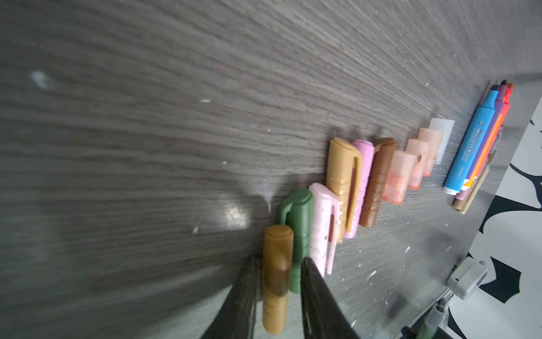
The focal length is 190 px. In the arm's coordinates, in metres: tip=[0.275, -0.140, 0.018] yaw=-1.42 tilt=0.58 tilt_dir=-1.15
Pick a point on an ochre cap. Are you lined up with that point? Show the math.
Ochre cap: at (277, 264)
Where the gripper would land: (276, 271)
Offset right in the picture ≈ -0.004 m
Offset up in the picture ≈ 0.010 m
Picture right, in the arm's axes = (cos(yaw), sin(yaw)) = (cos(-1.42), sin(-1.42)) = (0.150, -0.989)
Picture up, in the arm's axes = (-sin(yaw), cos(yaw)) = (0.989, 0.150)
Move = offset right · picture right + offset up · picture up = -0.004 · (0.150, -0.989) + 0.010 · (0.989, 0.150) = (0.009, 0.005) m
Target = tip + move = (0.275, -0.140) + (0.009, 0.005) = (0.284, -0.135) m
Distance to move = √(0.009² + 0.005²) = 0.010 m
Lined up (within 0.02 m)? 0.010 < 0.02, so yes
